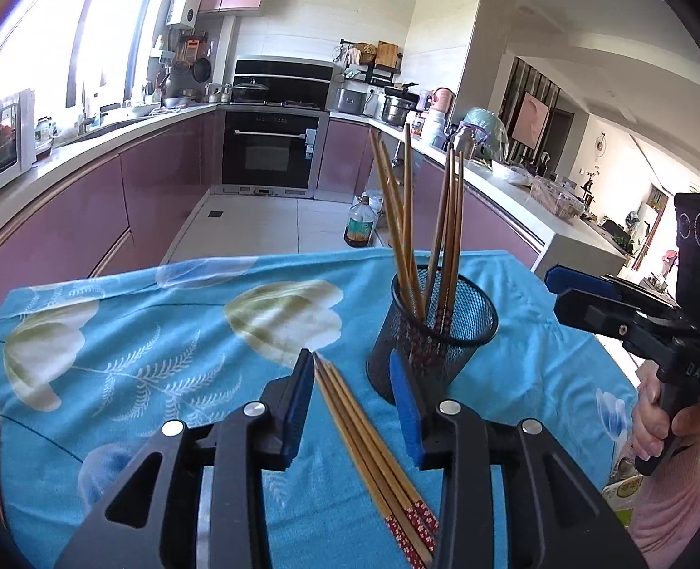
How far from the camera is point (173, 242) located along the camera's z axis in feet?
4.612

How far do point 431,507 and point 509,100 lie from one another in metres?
3.909

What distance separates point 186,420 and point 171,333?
93mm

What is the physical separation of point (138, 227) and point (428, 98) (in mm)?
1841

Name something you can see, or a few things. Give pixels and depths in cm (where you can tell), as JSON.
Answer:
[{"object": "oil bottle", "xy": [360, 223], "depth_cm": 177.0}, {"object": "oven", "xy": [269, 150], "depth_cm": 202.1}, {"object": "black mesh cup", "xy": [433, 336]}, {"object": "blue flowered cloth", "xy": [144, 355], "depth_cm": 19.8}]

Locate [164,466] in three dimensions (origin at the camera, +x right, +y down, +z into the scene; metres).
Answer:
(-0.047, 0.046, 0.048)

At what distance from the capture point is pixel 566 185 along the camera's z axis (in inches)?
69.44

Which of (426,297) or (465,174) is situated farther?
(465,174)

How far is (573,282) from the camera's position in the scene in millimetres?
137

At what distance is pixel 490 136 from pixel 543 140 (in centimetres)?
286.4

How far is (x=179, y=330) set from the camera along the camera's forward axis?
0.770 ft

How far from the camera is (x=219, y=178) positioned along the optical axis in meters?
2.059

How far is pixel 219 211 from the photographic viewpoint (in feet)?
6.292

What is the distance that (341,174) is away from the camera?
7.439 feet

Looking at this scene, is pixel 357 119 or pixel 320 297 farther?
pixel 357 119

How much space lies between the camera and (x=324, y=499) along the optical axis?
153 millimetres

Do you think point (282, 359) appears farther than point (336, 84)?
No

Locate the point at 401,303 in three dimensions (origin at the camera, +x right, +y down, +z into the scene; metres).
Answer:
(0.035, 0.013, 0.189)
